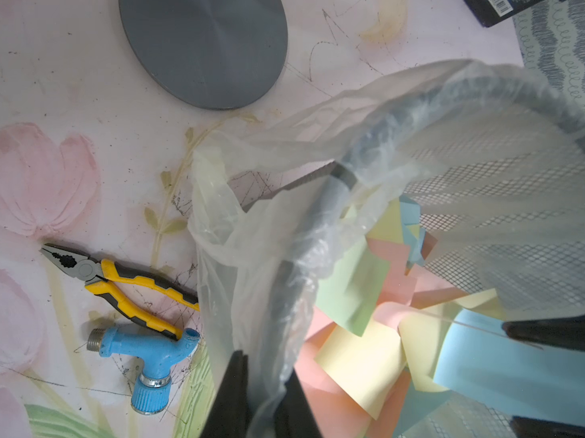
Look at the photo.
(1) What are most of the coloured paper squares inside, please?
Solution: A mesh bin with a plastic liner
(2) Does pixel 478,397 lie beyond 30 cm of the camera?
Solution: No.
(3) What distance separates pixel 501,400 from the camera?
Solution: Around 19.9 cm.
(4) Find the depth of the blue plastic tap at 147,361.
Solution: Around 27.2 cm.
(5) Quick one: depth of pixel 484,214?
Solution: Around 21.8 cm.
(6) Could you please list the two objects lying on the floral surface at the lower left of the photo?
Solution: Pliers and a blue tap
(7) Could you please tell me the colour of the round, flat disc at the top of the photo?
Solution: Dark grey
